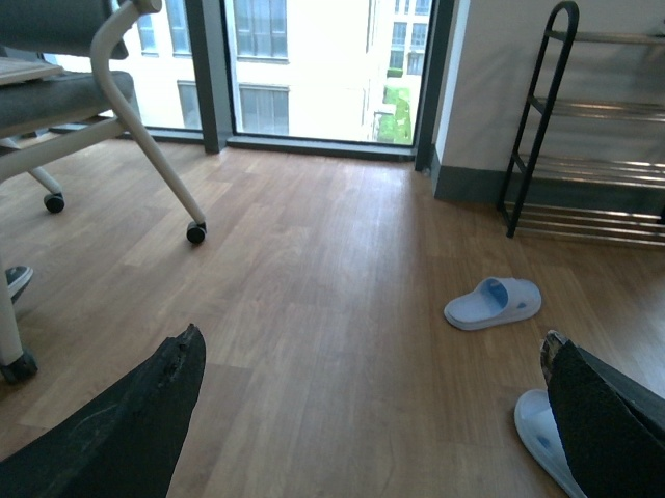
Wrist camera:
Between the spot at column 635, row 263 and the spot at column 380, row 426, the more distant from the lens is the spot at column 635, row 263.
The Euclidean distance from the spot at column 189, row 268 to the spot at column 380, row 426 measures 0.597 meters.
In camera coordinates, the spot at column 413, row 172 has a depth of 1.509 meters.
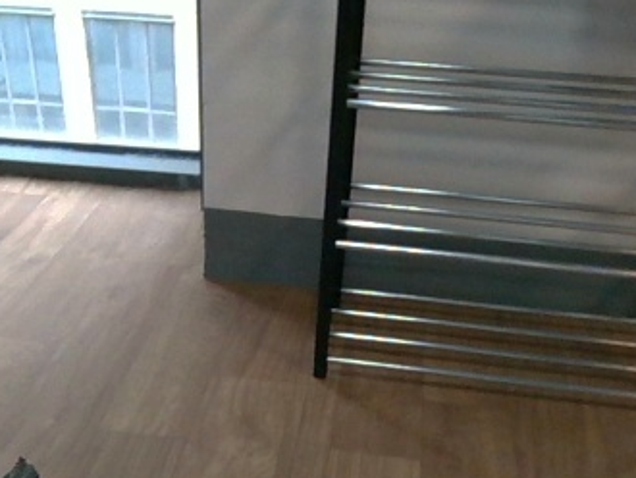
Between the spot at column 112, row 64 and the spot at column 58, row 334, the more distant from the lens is the spot at column 112, row 64.
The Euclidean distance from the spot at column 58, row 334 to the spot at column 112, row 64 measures 0.894 meters.
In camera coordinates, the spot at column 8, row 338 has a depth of 1.023 meters.
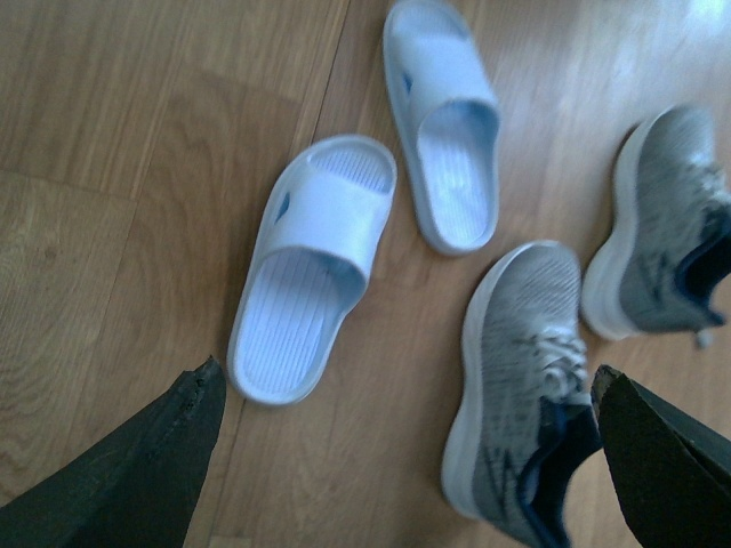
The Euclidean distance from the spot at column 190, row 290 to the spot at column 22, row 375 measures 0.129 meters.
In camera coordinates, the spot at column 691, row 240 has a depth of 0.376 meters.
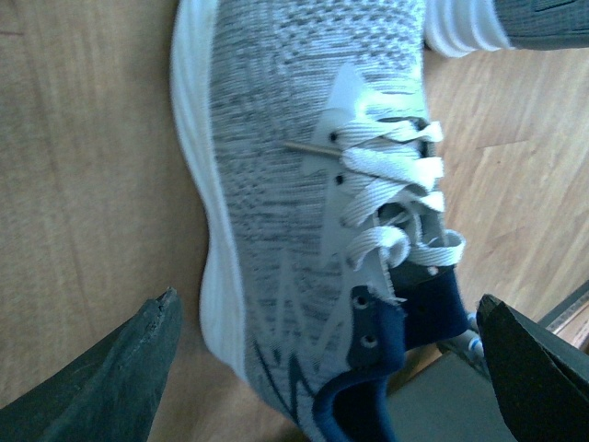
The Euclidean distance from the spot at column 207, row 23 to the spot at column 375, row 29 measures 0.058 meters.
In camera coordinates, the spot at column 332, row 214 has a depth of 0.129 meters.
